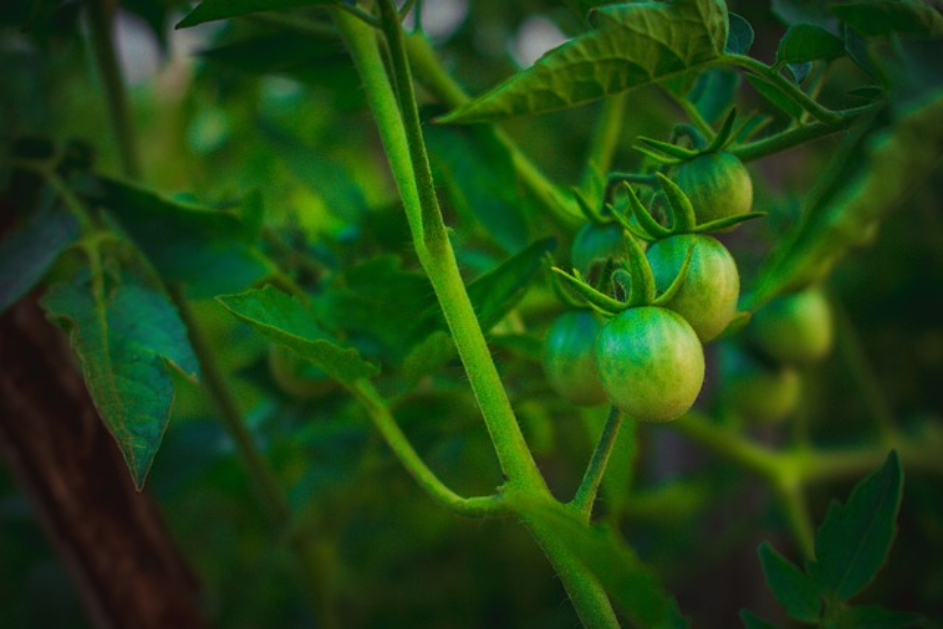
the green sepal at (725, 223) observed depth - 33.2 centimetres
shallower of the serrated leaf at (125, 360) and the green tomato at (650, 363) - the green tomato
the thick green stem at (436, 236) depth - 34.2 centimetres
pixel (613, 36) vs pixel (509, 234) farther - pixel (509, 234)
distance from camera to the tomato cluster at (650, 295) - 32.9 centimetres
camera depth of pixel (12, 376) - 44.7 centimetres
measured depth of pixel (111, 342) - 37.8 centimetres
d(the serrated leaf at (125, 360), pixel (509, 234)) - 12.6 centimetres
